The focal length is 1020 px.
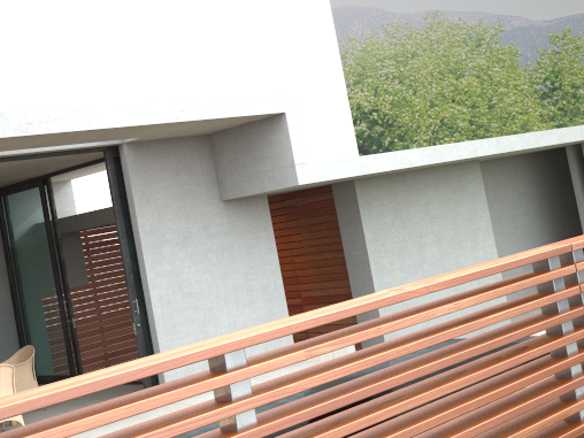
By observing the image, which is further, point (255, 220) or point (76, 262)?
point (76, 262)

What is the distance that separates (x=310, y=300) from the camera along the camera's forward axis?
17.0 m

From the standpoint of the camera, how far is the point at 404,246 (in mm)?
16245

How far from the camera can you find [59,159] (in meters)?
13.2

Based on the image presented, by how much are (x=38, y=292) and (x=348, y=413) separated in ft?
43.9

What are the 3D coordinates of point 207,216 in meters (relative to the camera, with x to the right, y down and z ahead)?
(-1.12, -0.03, 13.48)

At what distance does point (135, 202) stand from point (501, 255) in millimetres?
10081

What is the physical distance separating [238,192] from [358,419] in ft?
33.6

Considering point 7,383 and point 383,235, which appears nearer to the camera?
point 7,383

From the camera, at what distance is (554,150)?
22559mm

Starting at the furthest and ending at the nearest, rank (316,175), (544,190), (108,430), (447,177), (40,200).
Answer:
(544,190)
(447,177)
(40,200)
(316,175)
(108,430)

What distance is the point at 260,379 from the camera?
1319 cm

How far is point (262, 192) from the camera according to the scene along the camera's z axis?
13138 millimetres

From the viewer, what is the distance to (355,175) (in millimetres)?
13376

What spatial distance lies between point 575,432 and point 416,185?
12.7m

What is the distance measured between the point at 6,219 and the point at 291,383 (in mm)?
14208

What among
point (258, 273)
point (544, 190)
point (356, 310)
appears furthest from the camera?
point (544, 190)

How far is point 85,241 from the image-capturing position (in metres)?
18.3

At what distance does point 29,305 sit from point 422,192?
6630 mm

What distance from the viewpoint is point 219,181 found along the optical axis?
13.6 m

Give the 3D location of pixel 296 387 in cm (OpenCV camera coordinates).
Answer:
(1, 50, 306)

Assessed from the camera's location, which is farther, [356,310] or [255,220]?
[255,220]

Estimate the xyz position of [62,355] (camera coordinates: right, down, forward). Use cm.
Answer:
(-357, 213, 1576)
